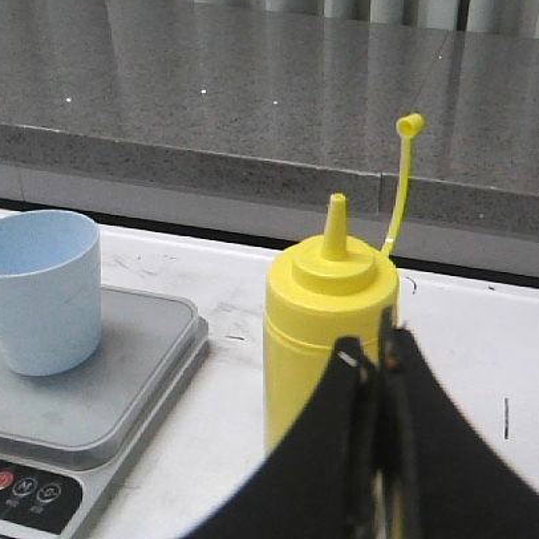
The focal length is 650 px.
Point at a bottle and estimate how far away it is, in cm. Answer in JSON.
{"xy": [333, 286], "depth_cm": 28.3}
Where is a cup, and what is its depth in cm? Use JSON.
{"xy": [17, 263], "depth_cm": 41.0}
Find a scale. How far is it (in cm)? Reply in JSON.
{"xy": [39, 449], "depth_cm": 36.7}
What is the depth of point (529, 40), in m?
1.05
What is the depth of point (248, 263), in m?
0.60
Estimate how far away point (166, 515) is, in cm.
36.8
